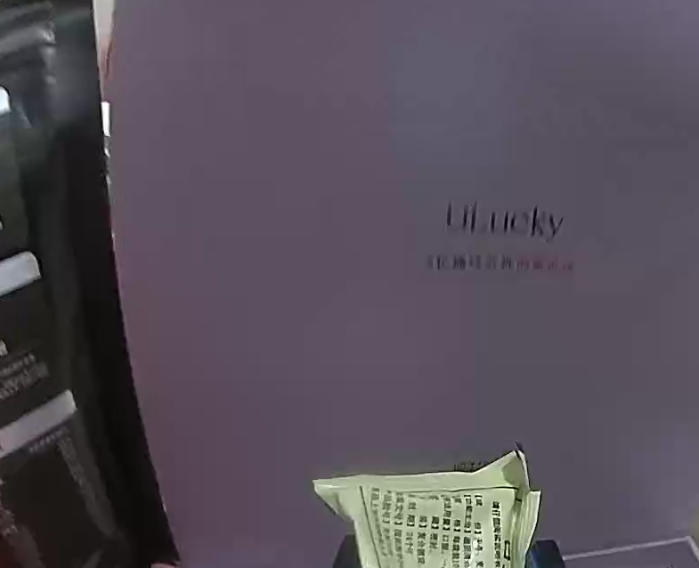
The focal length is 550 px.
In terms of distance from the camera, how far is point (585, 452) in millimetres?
173

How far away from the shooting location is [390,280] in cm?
15.3

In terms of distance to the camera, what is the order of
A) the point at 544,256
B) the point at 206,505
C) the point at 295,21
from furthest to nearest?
the point at 206,505, the point at 544,256, the point at 295,21

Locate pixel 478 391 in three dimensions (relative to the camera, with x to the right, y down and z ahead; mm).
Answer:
(40, 33, 164)

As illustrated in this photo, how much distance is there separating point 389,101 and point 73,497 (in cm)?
16.8

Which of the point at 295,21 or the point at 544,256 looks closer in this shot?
the point at 295,21

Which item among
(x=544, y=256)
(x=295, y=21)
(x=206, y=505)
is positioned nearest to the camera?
(x=295, y=21)

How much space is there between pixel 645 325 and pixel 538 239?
49 mm

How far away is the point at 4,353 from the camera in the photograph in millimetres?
147

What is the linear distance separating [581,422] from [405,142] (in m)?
0.11

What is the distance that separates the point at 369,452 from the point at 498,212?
0.279ft

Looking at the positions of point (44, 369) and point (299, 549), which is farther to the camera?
point (299, 549)

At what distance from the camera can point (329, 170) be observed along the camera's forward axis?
14.3 centimetres

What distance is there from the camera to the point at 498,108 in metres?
0.14

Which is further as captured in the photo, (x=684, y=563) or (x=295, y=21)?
(x=684, y=563)

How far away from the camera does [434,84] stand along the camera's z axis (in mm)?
136

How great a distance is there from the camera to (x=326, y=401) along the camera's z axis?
163 mm

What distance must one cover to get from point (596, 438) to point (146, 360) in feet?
0.50

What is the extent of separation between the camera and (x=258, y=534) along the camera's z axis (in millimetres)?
178

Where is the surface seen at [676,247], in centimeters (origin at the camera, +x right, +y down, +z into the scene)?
(10.1, -1.6, 15.1)

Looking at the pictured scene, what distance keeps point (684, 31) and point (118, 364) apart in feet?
0.69

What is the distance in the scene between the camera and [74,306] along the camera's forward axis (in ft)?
0.54

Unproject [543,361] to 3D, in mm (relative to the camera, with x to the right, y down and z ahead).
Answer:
(60, 23, 161)
